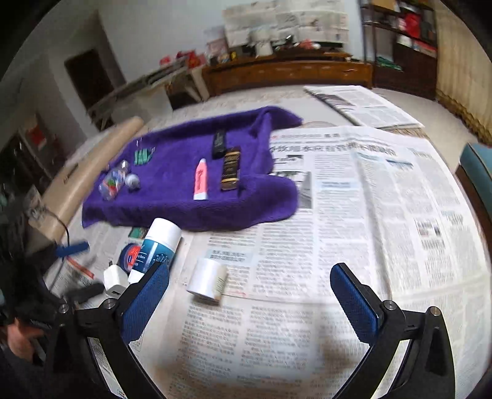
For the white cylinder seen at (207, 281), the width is 0.03m.
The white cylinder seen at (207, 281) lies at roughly 0.14m from the camera.
